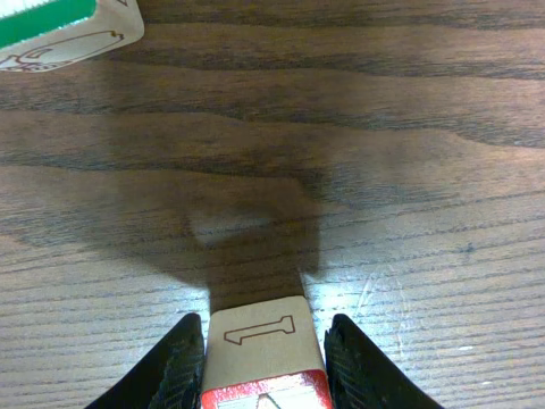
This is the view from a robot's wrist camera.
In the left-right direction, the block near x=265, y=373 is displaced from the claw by 2 mm right.
